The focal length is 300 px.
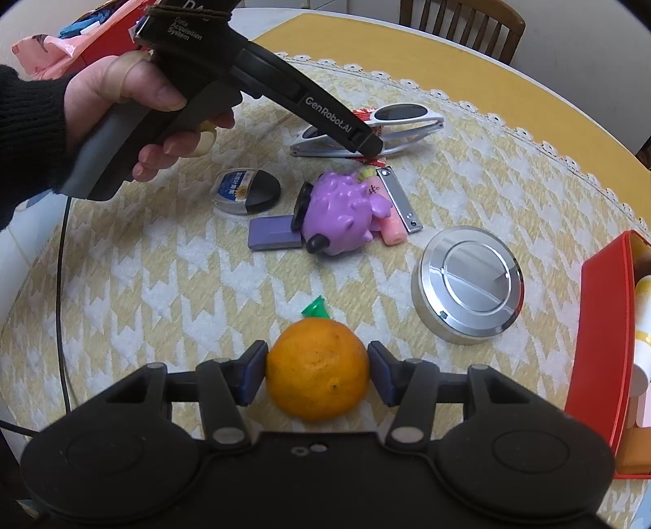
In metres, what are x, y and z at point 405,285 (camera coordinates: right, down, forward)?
(0.056, 0.005, 0.191)

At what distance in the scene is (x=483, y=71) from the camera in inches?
11.53

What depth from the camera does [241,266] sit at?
0.660ft

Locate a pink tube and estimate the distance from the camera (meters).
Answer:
(393,228), 0.191 meters

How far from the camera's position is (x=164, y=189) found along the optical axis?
0.761 feet

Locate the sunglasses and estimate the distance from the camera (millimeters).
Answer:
(391, 122), 198 millimeters

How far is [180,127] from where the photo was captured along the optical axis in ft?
0.485

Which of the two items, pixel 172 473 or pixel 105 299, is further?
pixel 105 299

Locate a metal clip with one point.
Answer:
[399, 200]

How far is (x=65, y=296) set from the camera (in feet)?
0.650

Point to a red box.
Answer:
(602, 326)

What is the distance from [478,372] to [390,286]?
0.110m

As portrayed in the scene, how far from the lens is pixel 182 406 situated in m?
0.165

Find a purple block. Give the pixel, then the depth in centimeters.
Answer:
(273, 238), 19.3 centimeters

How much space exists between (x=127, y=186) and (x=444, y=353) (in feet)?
0.986

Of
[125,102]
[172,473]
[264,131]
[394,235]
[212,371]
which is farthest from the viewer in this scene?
[264,131]

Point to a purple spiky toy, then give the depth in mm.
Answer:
[346,212], 165 mm

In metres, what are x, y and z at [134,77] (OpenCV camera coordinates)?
(-0.090, -0.097, 0.102)

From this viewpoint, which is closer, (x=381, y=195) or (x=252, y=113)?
(x=381, y=195)

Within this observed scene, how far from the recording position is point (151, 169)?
160mm

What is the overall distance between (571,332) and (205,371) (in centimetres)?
24.4

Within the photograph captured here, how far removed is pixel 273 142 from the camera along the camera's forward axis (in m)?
0.244

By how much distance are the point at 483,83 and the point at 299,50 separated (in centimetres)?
24.0
